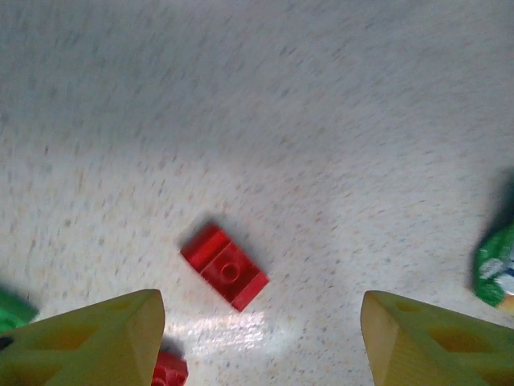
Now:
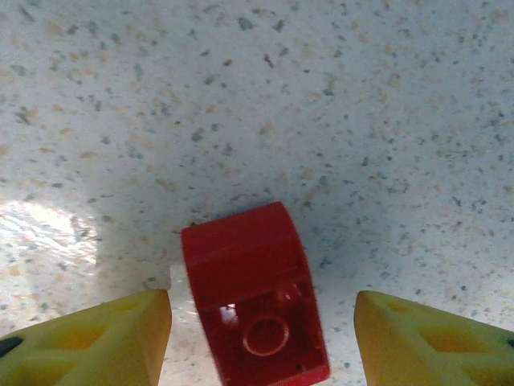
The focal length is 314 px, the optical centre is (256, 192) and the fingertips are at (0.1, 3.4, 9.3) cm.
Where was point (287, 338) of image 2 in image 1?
[238, 271]
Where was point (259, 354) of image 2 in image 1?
[229, 281]
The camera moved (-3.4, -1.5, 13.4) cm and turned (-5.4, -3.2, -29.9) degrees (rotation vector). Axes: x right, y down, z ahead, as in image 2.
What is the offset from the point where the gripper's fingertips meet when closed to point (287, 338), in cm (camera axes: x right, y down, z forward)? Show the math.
In image 1: (238, 271)
Lens distortion: small
Without the rotation = (238, 271) rotated by (5.4, 3.2, 29.9) degrees = (226, 227)
Parallax in y = 227 - 338 = -111 px
Pixels from centre = 227 - 192 = 35 px
Depth = (focal length * move down - pixels from centre * move ahead) / parallax = (314 * (-1.5) - 35 * 13.4) / (-111) = (-471 - 469) / (-111) = -940 / (-111) = 8.5 cm
Right of the camera = (x - centre x) * depth / focal length = (287 - 256) * 8.5 / 314 = 0.8 cm
Down from the camera = (y - centre y) * depth / focal length = (338 - 192) * 8.5 / 314 = 4.0 cm
Offset = (right, down, depth) - fingertips = (0.8, 4.0, 8.5) - (0.1, 3.4, 9.3) = (0.7, 0.6, -0.8) cm
Would the fingertips close on that exact spot? yes
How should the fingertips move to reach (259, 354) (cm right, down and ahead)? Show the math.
In image 1: (229, 281)
Lens distortion: small
Without the rotation = (229, 281) rotated by (5.4, 3.2, 29.9) degrees = (214, 231)
Parallax in y = 231 - 354 = -123 px
Pixels from centre = 231 - 192 = 39 px
Depth = (focal length * move down - pixels from centre * move ahead) / parallax = (314 * (-1.5) - 39 * 13.4) / (-123) = (-471 - 522.6) / (-123) = -993.6 / (-123) = 8.1 cm
Right of the camera = (x - centre x) * depth / focal length = (259 - 256) * 8.1 / 314 = 0.1 cm
Down from the camera = (y - centre y) * depth / focal length = (354 - 192) * 8.1 / 314 = 4.2 cm
Offset = (right, down, depth) - fingertips = (0.1, 4.2, 8.1) - (0.1, 3.4, 9.3) = (0.0, 0.8, -1.2) cm
Would the fingertips close on that exact spot? yes
